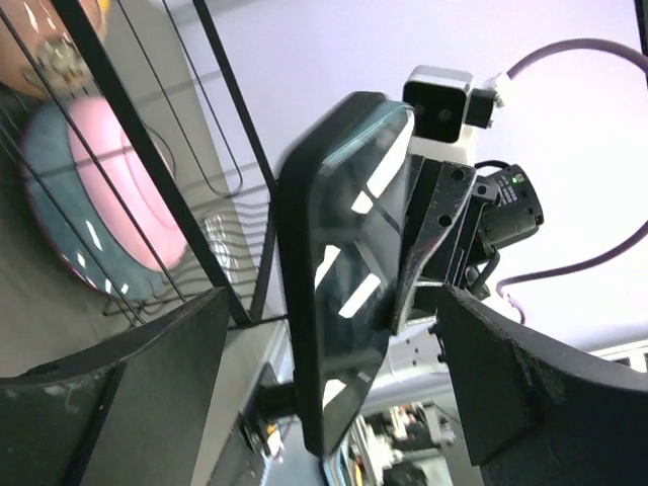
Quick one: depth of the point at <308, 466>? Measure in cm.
88.4
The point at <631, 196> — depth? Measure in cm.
84.0
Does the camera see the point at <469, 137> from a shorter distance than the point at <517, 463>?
no
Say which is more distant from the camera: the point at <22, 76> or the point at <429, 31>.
point at <429, 31>
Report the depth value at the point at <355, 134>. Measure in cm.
12.3
